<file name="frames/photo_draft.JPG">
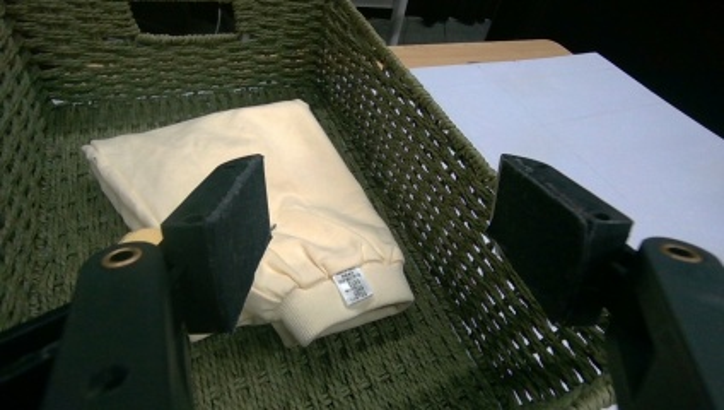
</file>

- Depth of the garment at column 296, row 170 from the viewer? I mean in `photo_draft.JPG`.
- 11.3 in
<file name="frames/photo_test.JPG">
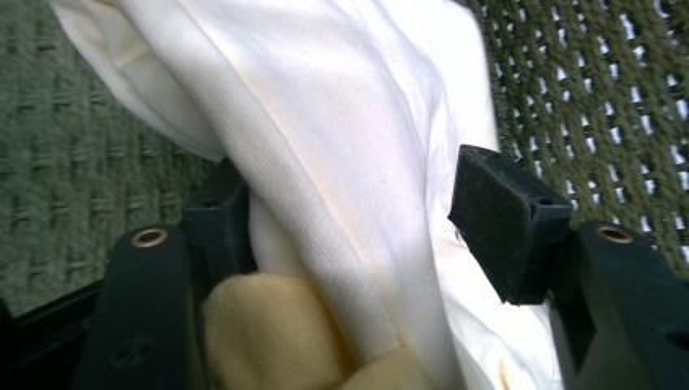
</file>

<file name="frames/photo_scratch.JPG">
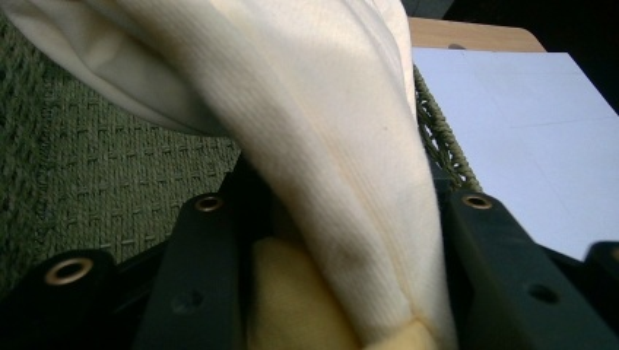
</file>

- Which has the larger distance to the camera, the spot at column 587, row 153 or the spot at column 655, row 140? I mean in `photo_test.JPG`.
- The spot at column 587, row 153
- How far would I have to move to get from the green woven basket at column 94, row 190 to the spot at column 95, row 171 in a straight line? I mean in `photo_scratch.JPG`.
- 0.6 in
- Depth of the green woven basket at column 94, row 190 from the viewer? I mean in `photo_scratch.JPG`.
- 9.1 in
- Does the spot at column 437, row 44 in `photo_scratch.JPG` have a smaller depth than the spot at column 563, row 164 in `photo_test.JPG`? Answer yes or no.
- No
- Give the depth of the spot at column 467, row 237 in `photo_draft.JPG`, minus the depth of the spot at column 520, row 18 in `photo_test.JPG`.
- 1.8 in
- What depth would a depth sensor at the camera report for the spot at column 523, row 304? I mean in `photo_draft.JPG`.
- 8.0 in
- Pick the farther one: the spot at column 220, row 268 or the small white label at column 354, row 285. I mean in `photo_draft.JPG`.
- The small white label at column 354, row 285
